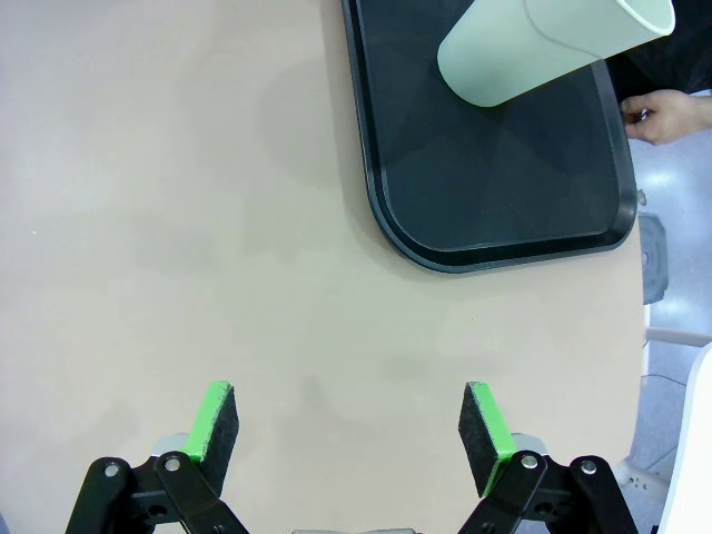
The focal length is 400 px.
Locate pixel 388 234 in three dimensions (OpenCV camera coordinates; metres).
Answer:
(0.020, -0.026, 0.253)

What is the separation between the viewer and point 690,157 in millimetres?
1617

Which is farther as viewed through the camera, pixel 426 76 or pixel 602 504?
pixel 426 76

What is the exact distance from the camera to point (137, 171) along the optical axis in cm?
22.8

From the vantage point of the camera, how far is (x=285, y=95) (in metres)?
0.25

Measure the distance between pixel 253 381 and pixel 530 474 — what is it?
7.87 inches

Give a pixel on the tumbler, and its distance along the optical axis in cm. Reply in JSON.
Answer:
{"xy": [544, 43], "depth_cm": 17.5}

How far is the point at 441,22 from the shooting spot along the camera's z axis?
0.27m

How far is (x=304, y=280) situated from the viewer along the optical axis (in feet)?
0.84

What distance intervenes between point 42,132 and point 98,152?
54 millimetres

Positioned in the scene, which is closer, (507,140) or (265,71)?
(265,71)

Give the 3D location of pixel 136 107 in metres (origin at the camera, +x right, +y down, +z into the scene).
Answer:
(-0.148, -0.113, 0.225)

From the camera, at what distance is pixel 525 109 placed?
289 millimetres

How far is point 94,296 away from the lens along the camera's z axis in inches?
8.73

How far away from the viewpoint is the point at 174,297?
0.772 ft

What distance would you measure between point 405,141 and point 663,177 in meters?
1.99

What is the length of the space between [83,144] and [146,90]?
0.06 metres
